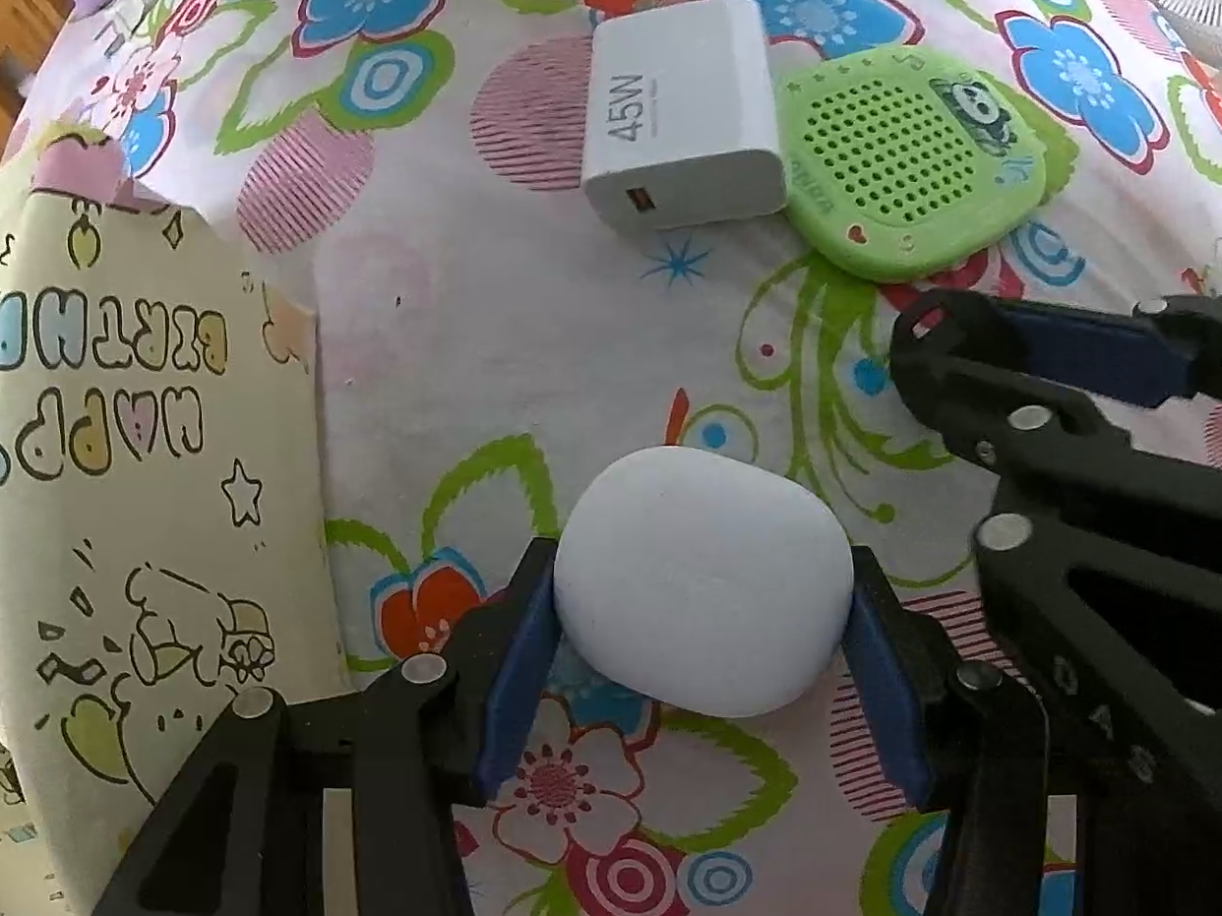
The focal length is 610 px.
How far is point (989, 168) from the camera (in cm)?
15.3
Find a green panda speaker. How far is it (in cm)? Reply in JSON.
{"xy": [917, 169], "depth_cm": 15.1}
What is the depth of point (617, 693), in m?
0.123
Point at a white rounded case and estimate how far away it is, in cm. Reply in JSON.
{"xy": [702, 582], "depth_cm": 10.1}
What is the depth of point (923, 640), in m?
0.085
